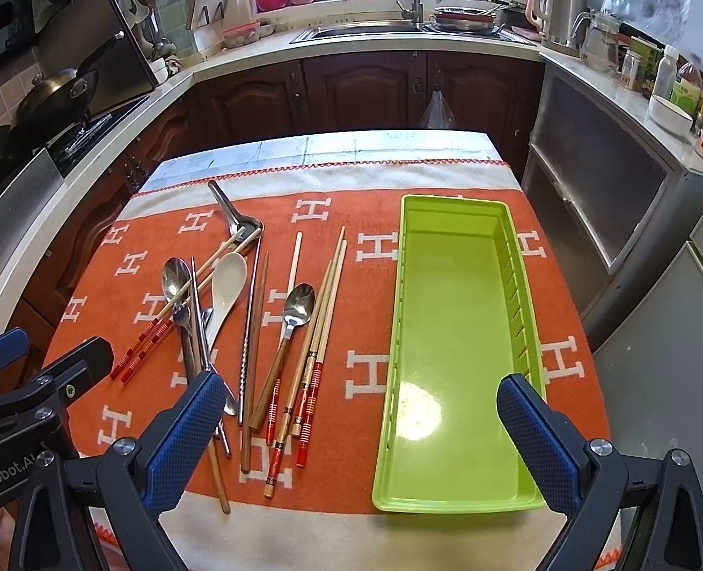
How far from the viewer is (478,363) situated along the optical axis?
26.6cm

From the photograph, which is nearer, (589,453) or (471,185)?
(589,453)

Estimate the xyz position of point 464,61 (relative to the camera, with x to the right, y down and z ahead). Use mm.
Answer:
(326, -658, 766)

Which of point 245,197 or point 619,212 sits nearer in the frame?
point 245,197

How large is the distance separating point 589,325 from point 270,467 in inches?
32.06

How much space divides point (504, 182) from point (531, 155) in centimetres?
70.3

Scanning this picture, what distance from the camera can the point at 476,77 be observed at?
2.634 ft

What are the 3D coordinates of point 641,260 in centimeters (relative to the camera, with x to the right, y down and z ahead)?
(60.6, -5.3, 49.2)

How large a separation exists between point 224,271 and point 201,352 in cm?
9.3

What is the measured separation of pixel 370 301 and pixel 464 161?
0.958 ft

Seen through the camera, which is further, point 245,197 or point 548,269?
point 245,197

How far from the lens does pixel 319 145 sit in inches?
20.91

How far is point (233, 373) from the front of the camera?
0.285 meters

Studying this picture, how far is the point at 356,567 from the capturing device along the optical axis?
174mm

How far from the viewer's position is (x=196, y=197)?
471 millimetres

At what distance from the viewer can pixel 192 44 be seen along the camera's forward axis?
82.5cm

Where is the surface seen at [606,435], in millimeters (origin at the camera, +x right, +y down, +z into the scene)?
(222, 132, 202)

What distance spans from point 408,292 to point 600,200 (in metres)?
0.628

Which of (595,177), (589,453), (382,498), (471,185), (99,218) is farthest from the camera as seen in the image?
(595,177)

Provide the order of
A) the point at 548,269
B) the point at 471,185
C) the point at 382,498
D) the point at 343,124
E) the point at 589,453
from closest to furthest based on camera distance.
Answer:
the point at 589,453
the point at 382,498
the point at 548,269
the point at 471,185
the point at 343,124

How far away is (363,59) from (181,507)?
1.030 m

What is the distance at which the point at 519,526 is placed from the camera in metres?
0.176

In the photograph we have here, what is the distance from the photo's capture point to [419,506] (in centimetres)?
17.7
